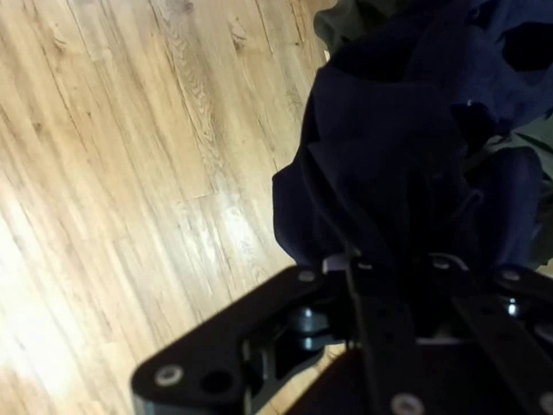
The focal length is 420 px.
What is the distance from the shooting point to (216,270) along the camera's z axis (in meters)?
1.180

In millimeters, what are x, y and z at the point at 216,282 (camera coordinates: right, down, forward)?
(-167, 210, 1196)

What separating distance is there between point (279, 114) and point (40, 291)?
81.9 centimetres

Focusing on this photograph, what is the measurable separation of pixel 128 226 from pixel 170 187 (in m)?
0.161

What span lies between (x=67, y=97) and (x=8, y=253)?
459 millimetres

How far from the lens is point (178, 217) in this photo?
3.709 ft

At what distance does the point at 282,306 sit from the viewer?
0.107 metres

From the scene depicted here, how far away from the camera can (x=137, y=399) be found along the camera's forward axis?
0.080 metres

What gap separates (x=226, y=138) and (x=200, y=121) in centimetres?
7.3

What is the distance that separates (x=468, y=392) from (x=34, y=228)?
1243 mm

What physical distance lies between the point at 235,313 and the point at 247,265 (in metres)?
1.067

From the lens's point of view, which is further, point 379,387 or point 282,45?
point 282,45

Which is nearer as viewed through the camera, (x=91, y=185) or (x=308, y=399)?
(x=308, y=399)

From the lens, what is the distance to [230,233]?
1134 mm

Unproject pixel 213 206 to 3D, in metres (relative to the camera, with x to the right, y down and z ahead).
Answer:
(-0.163, -0.004, 1.113)

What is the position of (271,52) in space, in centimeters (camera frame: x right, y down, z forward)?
(-1.2, -36.2, 99.3)

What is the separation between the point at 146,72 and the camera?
100.2cm

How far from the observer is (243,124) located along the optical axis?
1.036 metres

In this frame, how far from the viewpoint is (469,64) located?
0.507 feet

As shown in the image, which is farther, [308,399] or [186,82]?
[186,82]

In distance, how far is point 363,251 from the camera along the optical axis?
0.133 meters
